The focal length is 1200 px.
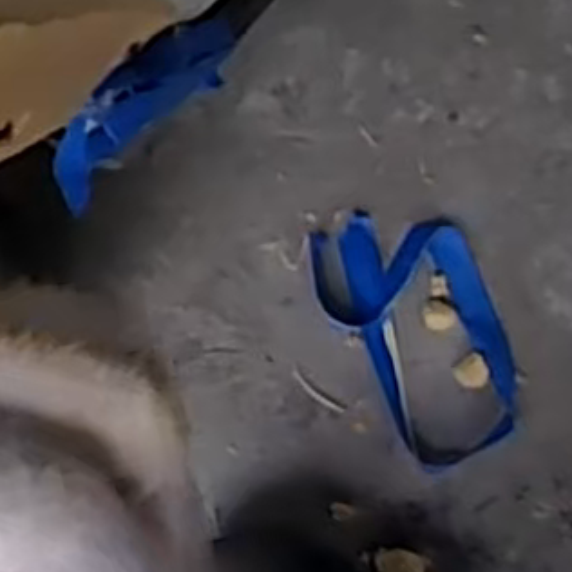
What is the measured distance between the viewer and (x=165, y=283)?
84.8 cm

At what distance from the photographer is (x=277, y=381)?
84.2 cm

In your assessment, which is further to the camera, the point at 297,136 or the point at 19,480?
the point at 297,136

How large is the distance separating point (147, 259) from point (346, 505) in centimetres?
22.1

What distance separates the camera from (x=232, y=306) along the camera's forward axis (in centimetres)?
84.7

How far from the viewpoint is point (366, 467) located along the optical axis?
0.830 m

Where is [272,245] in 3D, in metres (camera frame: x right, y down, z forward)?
(-0.009, -0.029, 0.849)

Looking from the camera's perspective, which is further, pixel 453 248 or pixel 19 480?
pixel 453 248

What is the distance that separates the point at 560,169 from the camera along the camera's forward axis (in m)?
0.847

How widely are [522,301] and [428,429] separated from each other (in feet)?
0.371

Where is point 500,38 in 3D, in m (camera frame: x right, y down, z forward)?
(0.157, -0.181, 0.872)

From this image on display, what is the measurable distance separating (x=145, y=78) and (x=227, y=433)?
1.518 ft

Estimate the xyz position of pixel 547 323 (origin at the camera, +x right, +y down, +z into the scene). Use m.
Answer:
(0.185, 0.026, 0.836)

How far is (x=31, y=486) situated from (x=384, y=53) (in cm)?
72.2

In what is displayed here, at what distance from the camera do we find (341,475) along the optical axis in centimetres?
83.1

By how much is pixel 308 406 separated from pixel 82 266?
185mm

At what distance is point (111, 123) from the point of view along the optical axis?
405 millimetres

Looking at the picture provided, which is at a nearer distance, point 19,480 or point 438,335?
point 19,480

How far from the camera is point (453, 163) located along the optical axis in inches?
33.66

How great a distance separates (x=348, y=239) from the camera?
0.850 meters

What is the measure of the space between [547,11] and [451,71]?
3.45 inches
